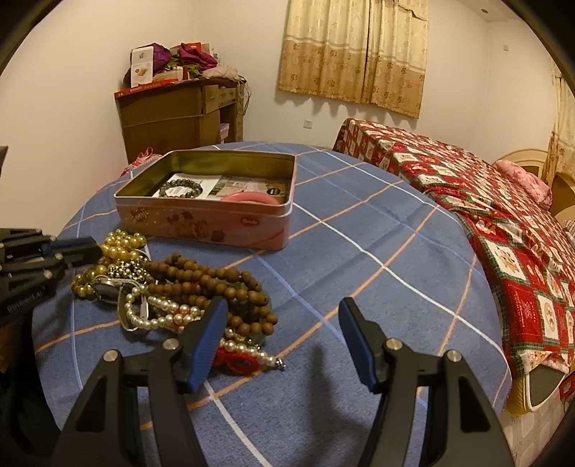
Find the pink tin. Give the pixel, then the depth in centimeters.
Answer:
(204, 219), 19.5 centimeters

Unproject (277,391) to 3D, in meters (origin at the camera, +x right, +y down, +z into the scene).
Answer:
(-0.002, 0.088, 0.111)

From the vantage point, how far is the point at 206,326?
86mm

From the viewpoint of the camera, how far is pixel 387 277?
18.8 cm

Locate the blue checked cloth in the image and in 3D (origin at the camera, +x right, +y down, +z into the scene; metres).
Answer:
(359,251), at (0.080, 0.007, 0.215)

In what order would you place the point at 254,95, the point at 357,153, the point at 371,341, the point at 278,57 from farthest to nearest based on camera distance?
the point at 254,95 → the point at 278,57 → the point at 357,153 → the point at 371,341

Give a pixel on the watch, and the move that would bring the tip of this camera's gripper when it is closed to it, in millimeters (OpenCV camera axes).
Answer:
[107,287], offset (-136, -3, 1)

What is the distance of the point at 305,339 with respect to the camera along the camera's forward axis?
0.141 m

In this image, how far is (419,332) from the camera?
14.1 centimetres

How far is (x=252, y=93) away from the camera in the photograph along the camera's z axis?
1.839 meters

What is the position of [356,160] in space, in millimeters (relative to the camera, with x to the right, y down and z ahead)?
(158, -177, 418)

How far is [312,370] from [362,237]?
159mm

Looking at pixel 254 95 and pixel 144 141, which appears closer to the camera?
pixel 144 141

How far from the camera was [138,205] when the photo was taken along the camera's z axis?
19.1 cm

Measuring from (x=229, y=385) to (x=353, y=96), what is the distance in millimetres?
2360

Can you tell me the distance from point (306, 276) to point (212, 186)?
0.646 ft

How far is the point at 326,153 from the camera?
43.0cm

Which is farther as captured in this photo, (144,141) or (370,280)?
(144,141)

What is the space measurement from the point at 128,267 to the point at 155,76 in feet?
4.656

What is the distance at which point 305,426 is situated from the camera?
9.2cm
